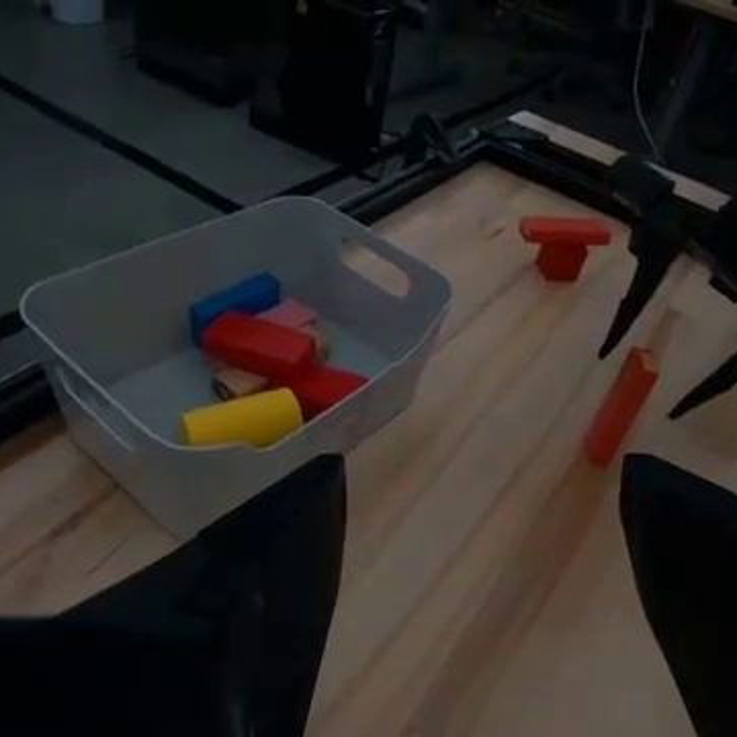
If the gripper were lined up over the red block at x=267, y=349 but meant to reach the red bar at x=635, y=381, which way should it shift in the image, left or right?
right

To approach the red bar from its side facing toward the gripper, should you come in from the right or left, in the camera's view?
left

